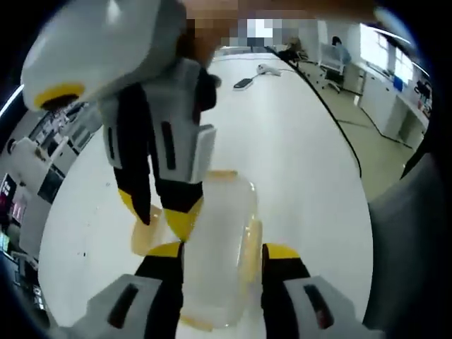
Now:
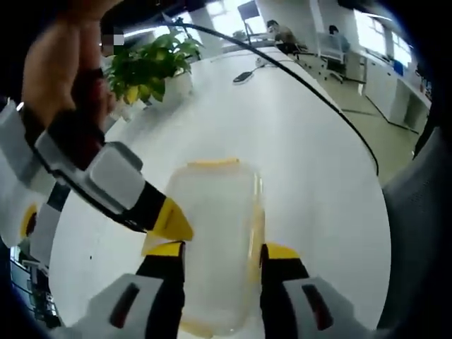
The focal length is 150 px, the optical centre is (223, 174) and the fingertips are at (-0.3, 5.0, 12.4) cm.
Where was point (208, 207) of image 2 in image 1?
[206, 212]
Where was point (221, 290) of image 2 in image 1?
[218, 287]
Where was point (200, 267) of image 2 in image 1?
[198, 265]
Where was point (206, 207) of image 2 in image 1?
[204, 212]
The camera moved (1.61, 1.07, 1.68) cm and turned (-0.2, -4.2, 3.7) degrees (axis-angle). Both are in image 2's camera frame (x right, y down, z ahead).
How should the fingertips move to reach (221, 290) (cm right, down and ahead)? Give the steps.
Same point in image 1: (218, 287)
Lens distortion: too large to triangulate
Estimated depth: about 14.5 cm
Right of the camera: about -0.3 cm
Down from the camera: about 14.3 cm
Offset = (right, down, depth) - fingertips = (-0.3, 14.3, 14.5) - (-0.3, 5.0, 12.4) = (0.0, 9.3, 2.1) cm
Is that point where the fingertips would close? no
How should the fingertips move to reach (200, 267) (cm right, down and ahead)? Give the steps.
Same point in image 1: (198, 265)
Lens distortion: large, but it has little effect on this depth
Without the rotation = (198, 265) rotated by (0.2, 4.2, -3.7) degrees = (215, 265)
Shift in x = 215 - 200 = 15 px
Pixels from centre = 215 - 223 = -8 px
Depth = (focal length * move right - pixels from centre * move ahead) / shift = (150 * 1.61 - (-8) * 1.68) / 15 = (241.5 - (-13.44)) / 15 = 254.94 / 15 = 17.0 cm
Right of the camera: about -3.1 cm
Down from the camera: about 12.3 cm
Offset = (right, down, depth) - fingertips = (-3.1, 12.3, 17.0) - (-0.3, 5.0, 12.4) = (-2.8, 7.3, 4.6) cm
Is that point where the fingertips would close? no
